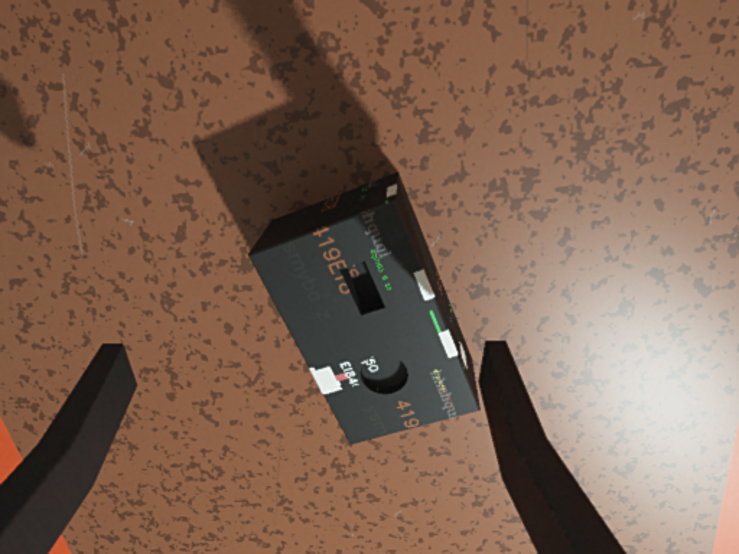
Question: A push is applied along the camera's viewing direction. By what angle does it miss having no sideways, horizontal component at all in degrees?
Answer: approx. 26 deg

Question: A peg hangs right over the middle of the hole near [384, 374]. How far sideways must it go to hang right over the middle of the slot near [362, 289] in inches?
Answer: approx. 1 in

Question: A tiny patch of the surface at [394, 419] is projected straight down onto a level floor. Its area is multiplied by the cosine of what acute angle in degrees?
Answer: approx. 0 deg

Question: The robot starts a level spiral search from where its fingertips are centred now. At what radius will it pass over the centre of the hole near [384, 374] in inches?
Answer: approx. 1 in

